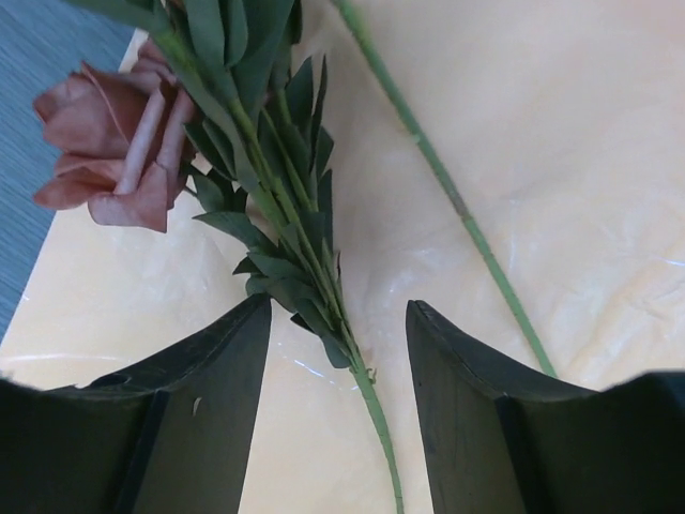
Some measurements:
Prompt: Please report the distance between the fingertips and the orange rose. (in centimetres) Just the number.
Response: 8.8

